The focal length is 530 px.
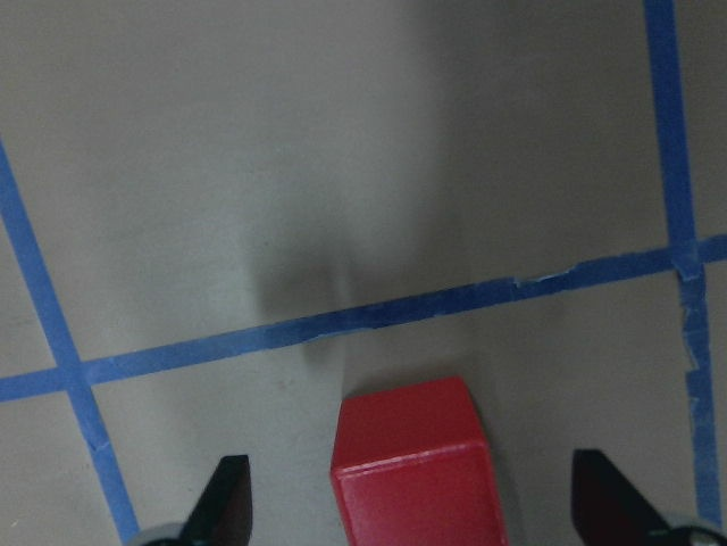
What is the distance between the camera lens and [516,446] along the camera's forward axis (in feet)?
0.689

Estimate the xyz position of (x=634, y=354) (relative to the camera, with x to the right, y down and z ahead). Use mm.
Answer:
(102, 30, 200)

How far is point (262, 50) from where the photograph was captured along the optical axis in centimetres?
17.9

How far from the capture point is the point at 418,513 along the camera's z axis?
0.552 feet

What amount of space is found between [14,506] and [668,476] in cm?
27.1

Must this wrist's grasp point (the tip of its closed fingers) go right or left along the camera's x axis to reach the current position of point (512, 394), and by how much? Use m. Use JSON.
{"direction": "right", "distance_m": 0.044}

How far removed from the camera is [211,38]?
0.178m

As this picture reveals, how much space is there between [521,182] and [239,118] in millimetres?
102

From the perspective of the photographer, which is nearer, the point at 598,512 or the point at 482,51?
the point at 598,512

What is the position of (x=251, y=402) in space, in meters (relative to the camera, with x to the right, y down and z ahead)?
(-0.045, 0.050, 0.208)

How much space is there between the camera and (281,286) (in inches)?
7.77

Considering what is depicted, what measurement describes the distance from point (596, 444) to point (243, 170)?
172 mm

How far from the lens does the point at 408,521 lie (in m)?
0.169

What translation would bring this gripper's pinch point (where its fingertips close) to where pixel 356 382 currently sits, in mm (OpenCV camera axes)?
(-17, -15, 46)

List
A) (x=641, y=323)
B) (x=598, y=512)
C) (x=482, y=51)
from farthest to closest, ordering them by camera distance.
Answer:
(x=641, y=323) > (x=482, y=51) > (x=598, y=512)

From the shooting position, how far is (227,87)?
0.182m

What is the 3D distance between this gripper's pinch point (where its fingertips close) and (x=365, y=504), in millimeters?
21

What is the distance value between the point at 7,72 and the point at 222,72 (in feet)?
0.247

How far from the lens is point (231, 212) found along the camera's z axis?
0.191 meters

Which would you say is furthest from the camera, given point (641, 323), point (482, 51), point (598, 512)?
point (641, 323)

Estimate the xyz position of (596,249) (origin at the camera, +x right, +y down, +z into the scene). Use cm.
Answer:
(8.4, -0.9, 19.2)

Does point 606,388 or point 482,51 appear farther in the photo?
point 606,388

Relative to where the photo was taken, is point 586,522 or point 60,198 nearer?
point 586,522

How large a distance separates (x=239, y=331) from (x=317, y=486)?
0.073 meters

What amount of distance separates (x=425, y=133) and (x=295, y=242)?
0.198 ft

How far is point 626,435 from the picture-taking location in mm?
208

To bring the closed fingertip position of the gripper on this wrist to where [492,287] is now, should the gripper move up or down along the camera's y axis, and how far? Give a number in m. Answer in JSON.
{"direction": "up", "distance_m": 0.053}
